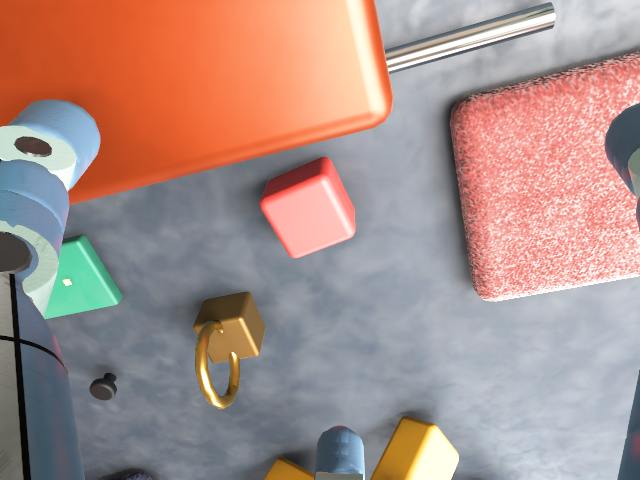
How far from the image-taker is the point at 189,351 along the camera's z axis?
1.910 feet

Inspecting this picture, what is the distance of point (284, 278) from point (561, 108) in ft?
1.03

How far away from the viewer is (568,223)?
41.6 centimetres

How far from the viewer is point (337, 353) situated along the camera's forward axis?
22.46 inches

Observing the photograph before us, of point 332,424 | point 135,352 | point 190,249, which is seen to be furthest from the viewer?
point 332,424

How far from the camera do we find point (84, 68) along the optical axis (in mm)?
132

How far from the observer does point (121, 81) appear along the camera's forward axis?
0.13 meters

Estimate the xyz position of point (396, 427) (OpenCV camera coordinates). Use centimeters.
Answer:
(10.2, 24.9, 60.5)

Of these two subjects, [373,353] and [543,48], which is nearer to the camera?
[543,48]

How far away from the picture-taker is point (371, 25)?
0.12 m

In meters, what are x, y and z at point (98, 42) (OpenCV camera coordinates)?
(-0.063, -0.056, 0.129)

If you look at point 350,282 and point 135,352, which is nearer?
point 350,282

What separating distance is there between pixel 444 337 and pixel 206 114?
47.6 cm

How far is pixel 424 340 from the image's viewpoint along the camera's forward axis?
0.55 metres

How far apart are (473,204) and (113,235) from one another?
14.79 inches

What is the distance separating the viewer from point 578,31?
14.59 inches

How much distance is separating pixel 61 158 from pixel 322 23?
7.4cm

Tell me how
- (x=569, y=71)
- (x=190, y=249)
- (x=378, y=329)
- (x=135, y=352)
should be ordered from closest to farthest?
(x=569, y=71) → (x=190, y=249) → (x=378, y=329) → (x=135, y=352)

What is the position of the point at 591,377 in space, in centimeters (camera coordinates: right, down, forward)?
(34.0, 17.2, 56.9)

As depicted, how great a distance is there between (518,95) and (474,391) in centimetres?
38.9

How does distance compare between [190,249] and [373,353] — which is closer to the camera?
[190,249]

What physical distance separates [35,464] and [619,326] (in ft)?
2.00

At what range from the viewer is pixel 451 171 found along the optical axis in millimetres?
438
